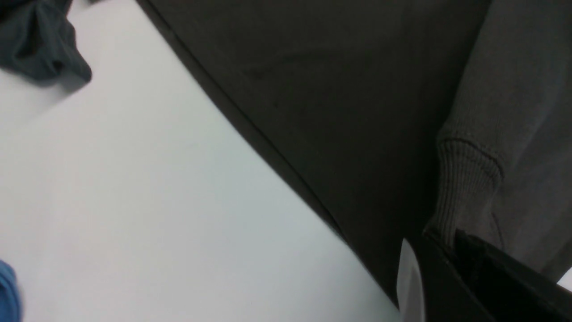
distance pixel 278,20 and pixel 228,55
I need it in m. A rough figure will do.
Approximately 0.05 meters
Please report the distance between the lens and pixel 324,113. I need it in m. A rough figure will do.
Approximately 0.31 meters
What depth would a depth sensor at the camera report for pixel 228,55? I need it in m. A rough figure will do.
Approximately 0.33 meters
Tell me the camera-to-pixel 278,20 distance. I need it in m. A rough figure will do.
Approximately 0.34 meters
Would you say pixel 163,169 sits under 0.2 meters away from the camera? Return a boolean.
False
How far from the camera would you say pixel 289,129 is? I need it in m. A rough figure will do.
Approximately 0.31 meters
